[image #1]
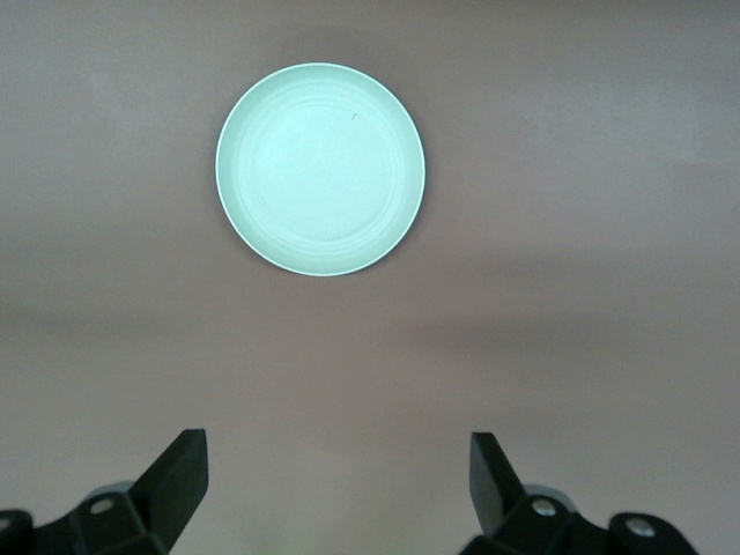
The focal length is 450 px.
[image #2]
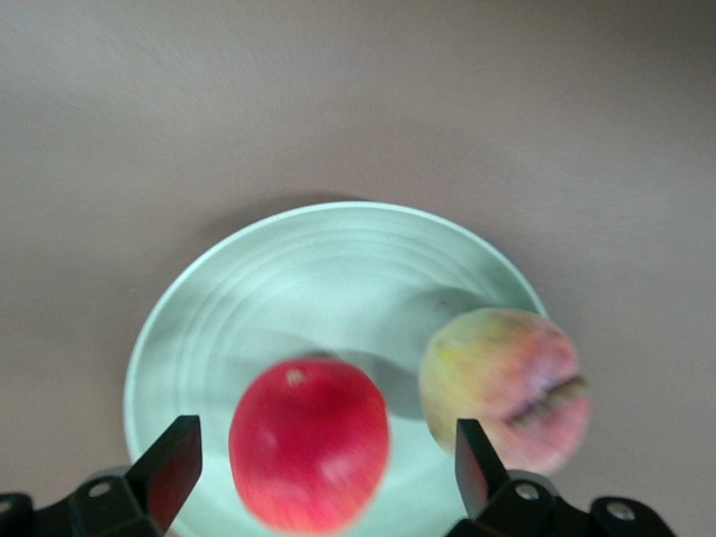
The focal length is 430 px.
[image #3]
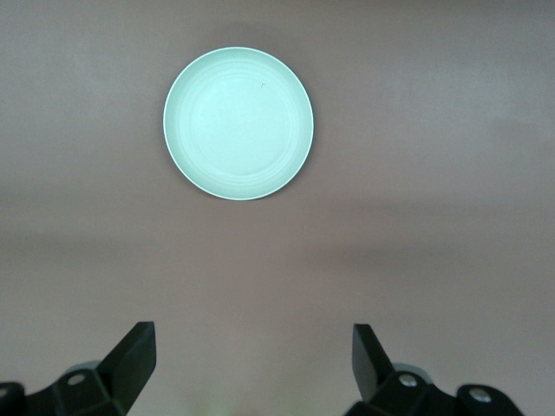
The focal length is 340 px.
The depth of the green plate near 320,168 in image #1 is 504 mm.
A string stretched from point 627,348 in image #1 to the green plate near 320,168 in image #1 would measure 451 mm.
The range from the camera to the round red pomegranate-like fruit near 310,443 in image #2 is 165 mm.
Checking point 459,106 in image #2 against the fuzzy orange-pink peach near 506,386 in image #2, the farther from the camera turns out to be point 459,106 in image #2.
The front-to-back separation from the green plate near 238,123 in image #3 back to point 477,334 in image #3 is 110 mm.
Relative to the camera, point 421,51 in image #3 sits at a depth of 520 mm.
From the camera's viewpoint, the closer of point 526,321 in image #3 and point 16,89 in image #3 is point 16,89 in image #3.
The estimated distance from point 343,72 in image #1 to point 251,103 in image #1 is 103 mm.
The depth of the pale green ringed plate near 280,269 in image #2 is 220 mm.
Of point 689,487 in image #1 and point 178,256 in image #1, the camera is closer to point 178,256 in image #1.
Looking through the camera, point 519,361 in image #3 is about 655 mm away.
